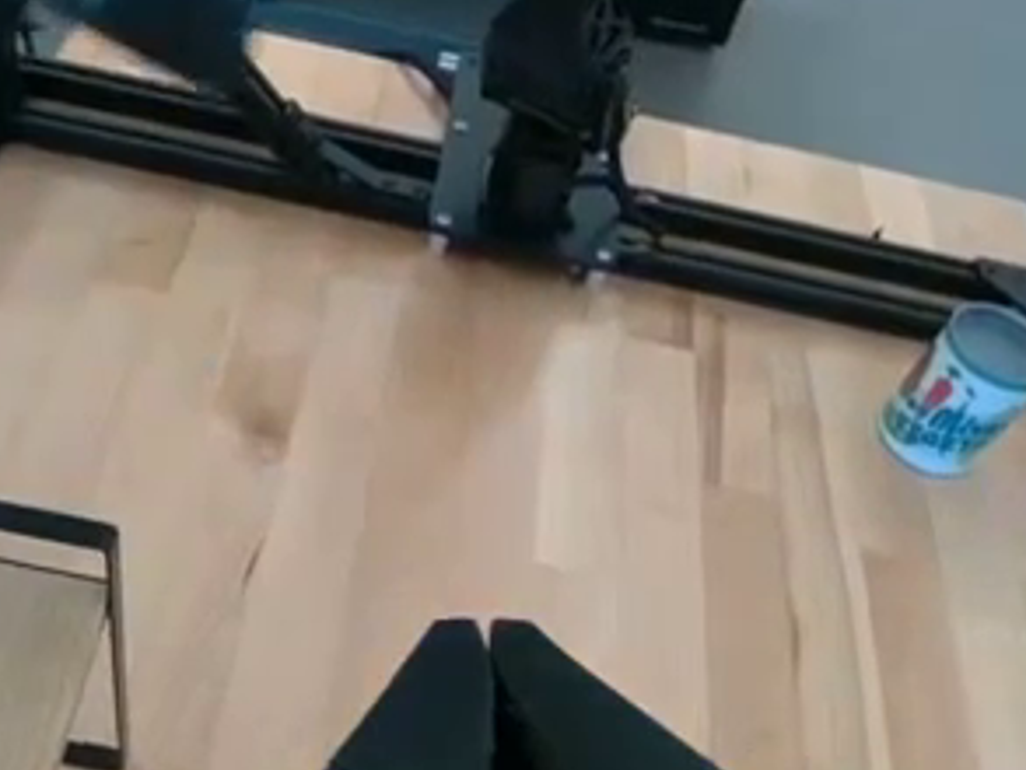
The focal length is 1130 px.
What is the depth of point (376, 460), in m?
0.63
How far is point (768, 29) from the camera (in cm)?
267.8
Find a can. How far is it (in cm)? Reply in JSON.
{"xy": [989, 365], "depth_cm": 63.3}
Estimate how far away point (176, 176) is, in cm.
75.7
